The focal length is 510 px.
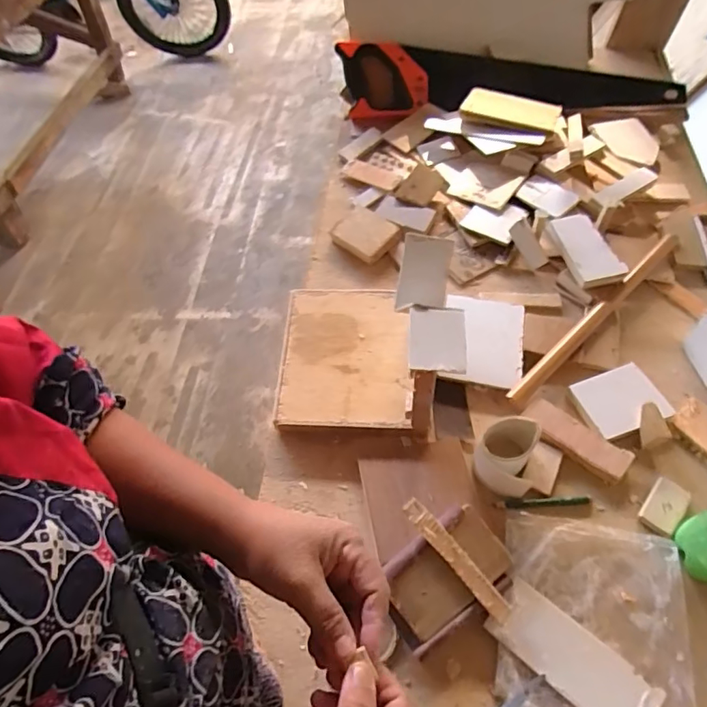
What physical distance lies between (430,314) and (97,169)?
2414mm

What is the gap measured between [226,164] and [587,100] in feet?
5.73

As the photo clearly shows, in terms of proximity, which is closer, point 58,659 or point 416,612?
point 58,659

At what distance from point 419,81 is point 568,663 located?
30.06 inches

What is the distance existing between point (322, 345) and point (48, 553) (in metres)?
0.36

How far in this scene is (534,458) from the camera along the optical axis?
48.9 cm

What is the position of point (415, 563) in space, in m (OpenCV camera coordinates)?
(0.053, 0.177, 0.428)

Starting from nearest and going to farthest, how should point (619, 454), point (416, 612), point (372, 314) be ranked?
point (416, 612)
point (619, 454)
point (372, 314)

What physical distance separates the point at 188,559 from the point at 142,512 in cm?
4.8

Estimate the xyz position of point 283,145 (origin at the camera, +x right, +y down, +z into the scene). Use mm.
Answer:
(-305, -905, 2210)

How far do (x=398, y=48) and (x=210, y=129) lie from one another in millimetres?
1866

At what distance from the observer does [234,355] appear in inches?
63.87

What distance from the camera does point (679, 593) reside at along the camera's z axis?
422 millimetres

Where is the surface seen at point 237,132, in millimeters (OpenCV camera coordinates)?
(-528, -1002, 2303)

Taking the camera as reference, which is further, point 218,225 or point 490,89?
point 218,225

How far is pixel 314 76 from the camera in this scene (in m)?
2.44

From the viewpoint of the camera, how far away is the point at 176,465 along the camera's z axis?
376 mm

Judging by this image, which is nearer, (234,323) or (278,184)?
(234,323)

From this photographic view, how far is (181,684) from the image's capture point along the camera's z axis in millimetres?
302

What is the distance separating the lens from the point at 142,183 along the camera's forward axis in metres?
2.17

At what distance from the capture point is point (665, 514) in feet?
1.52

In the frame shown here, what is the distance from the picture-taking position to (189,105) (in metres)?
2.41

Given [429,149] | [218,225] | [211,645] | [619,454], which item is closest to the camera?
[211,645]
